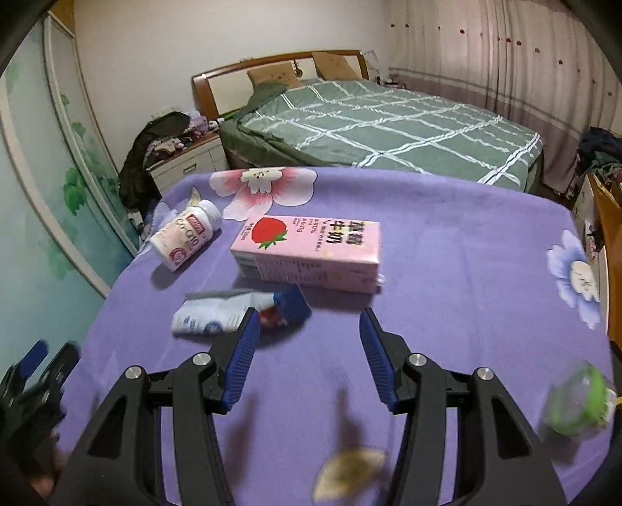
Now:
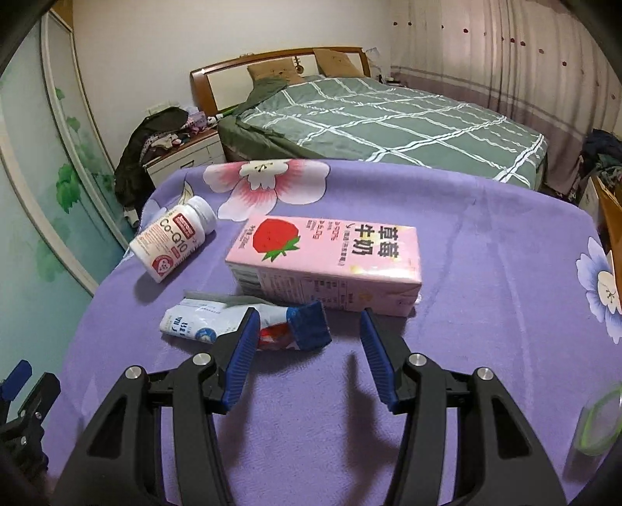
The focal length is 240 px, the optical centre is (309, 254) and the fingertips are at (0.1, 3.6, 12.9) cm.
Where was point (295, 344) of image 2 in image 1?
[284, 320]
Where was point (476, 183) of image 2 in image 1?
[447, 183]
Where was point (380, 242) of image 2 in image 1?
[348, 233]
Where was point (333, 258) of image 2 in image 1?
[311, 246]
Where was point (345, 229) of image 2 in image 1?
[322, 224]
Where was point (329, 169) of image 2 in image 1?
[316, 175]
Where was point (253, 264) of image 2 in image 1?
[251, 251]
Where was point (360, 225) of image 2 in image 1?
[334, 221]
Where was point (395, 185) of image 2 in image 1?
[373, 187]
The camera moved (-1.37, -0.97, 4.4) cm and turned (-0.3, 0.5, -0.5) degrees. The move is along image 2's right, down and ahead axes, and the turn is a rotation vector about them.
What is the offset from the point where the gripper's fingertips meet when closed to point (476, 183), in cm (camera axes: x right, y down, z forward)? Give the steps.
Same point in image 1: (447, 183)
Lens distortion: too large to triangulate
Depth by eye: about 20.6 cm
Right of the camera: about 18.3 cm
Down from the camera: about -7.8 cm
From the fingertips = (right, down, depth) - fingertips = (18.3, -7.8, 20.6) - (0.1, 3.6, 12.9) = (18.2, -11.4, 7.7) cm
Would closing now pinch that exact spot? no
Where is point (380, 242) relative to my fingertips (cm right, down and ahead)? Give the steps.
Same point in image 1: (348, 233)
Lens distortion: small
With the camera's turn undone = (348, 233) rotated by (0.3, -0.5, 0.5) degrees = (346, 232)
Parallax in x = 346 - 380 = -34 px
Pixels from centre = 346 - 309 = 37 px
Depth = (focal length * move right - pixels from centre * move ahead) / parallax = (240 * (-1.37) - 37 * 4.4) / (-34) = (-328.8 - 162.8) / (-34) = -491.6 / (-34) = 14.5 cm
Right of the camera = (x - centre x) * depth / focal length = (380 - 309) * 14.5 / 240 = 4.3 cm
Down from the camera = (y - centre y) * depth / focal length = (242 - 254) * 14.5 / 240 = -0.7 cm
From the fingertips = (right, down, depth) - fingertips = (4.3, -0.7, 14.5) - (0.1, 3.6, 12.9) = (4.2, -4.3, 1.6) cm
Would closing now pinch that exact spot? no
